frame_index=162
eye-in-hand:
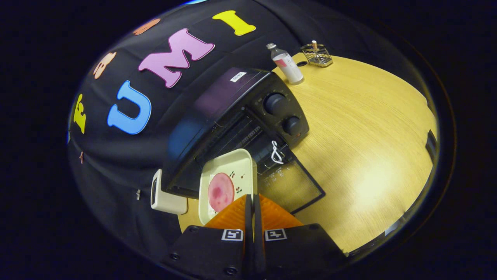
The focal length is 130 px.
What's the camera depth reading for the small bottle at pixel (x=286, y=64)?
approx. 0.317 m
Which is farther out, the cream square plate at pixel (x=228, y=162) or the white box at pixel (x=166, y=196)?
the white box
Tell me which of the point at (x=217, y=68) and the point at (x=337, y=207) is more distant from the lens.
the point at (x=217, y=68)
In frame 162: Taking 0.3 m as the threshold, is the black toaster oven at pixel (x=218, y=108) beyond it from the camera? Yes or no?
no
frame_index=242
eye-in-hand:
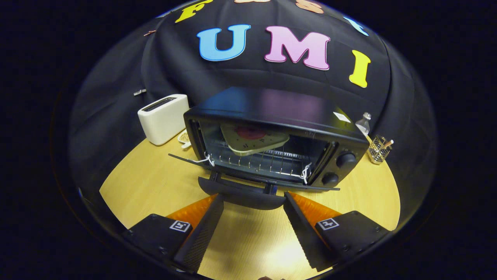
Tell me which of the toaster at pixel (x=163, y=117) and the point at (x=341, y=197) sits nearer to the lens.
the point at (x=341, y=197)
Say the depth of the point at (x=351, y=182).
approx. 0.276 m
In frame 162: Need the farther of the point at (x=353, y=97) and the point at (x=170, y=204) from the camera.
the point at (x=170, y=204)
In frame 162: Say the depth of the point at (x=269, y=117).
approx. 0.198 m
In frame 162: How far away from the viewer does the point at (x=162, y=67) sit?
approx. 0.418 m
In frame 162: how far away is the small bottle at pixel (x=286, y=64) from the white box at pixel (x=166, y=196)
approx. 0.708 m
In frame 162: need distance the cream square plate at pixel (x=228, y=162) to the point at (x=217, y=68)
approx. 0.645 m
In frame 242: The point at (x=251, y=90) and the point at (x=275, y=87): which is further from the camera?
the point at (x=275, y=87)
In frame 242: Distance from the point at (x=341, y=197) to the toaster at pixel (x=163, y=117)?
approx. 0.637 m
